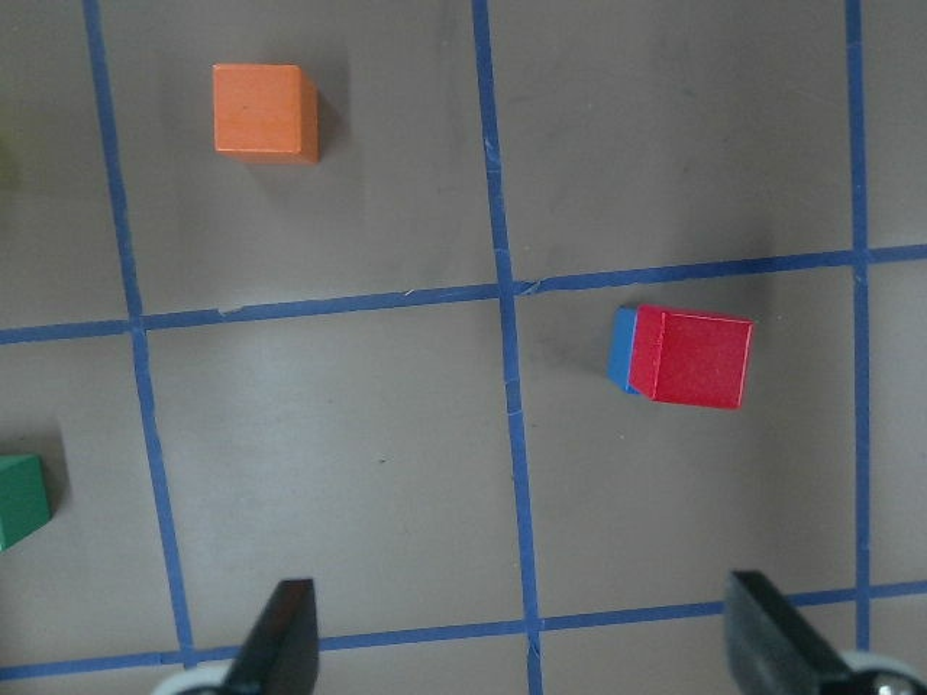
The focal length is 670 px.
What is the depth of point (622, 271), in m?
0.442
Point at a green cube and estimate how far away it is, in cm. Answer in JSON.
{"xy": [23, 503], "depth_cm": 43.1}
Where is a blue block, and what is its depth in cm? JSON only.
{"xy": [626, 319], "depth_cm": 41.9}
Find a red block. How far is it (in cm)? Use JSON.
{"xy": [690, 355], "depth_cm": 35.6}
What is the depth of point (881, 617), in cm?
47.8
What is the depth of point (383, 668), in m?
0.477
